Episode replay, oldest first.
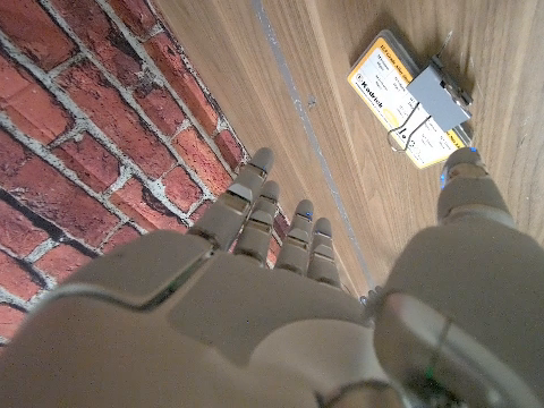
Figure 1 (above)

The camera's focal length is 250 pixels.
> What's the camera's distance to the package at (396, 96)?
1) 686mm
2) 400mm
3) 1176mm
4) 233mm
4
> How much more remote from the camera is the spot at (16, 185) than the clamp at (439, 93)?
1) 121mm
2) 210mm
2
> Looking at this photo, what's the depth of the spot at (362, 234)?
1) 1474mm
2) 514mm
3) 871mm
2
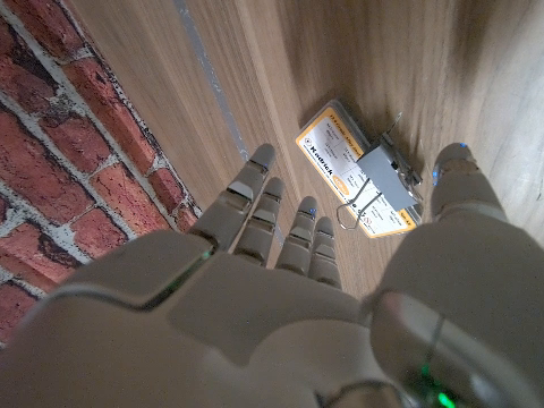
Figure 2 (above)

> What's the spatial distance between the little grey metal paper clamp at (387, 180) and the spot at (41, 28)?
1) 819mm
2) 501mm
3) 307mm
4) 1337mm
2
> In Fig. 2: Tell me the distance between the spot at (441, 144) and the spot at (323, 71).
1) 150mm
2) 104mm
2
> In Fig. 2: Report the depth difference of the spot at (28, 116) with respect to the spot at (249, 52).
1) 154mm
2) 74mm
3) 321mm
1
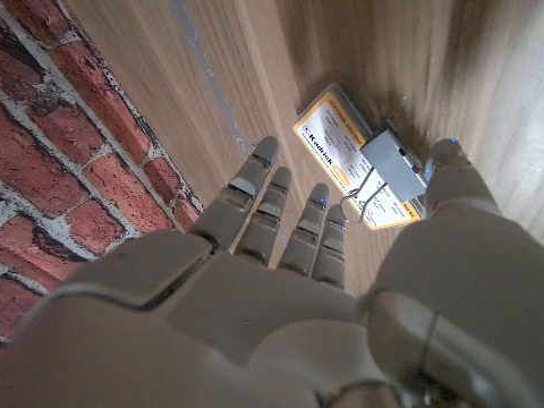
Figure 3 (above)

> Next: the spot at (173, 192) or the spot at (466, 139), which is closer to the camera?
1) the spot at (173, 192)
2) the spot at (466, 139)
2
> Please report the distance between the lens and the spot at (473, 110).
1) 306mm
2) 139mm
2
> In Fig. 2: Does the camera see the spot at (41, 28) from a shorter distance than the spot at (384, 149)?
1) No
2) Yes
1
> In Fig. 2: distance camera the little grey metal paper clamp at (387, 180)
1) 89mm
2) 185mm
2
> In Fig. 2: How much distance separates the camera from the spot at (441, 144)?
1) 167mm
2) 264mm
1
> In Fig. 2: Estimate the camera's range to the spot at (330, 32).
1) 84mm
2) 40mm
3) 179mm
3
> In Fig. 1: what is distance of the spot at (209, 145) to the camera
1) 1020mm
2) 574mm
2
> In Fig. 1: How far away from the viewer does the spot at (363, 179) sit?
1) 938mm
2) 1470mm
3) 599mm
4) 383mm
4
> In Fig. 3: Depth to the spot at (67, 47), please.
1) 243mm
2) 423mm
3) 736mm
2
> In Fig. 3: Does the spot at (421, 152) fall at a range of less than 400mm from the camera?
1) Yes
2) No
1
